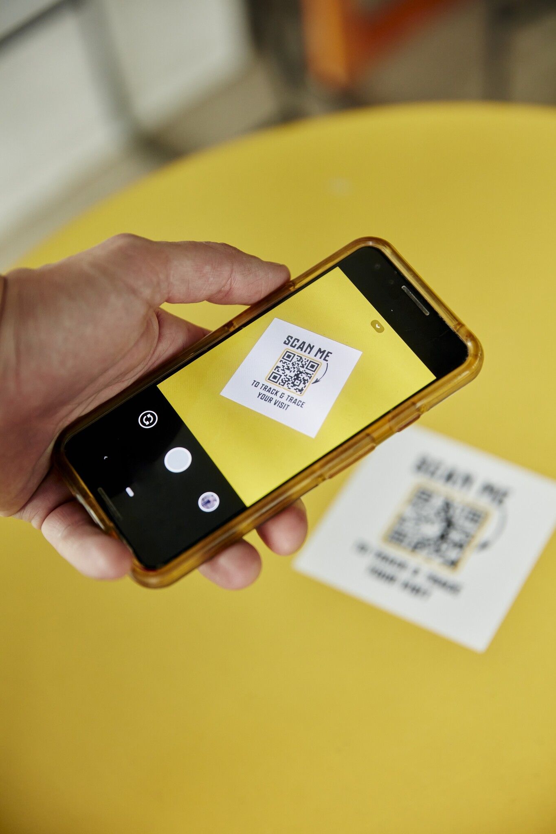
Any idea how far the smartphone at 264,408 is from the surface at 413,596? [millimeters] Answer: 95
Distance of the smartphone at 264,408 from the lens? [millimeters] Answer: 423
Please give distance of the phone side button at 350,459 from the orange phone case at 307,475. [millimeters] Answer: 16
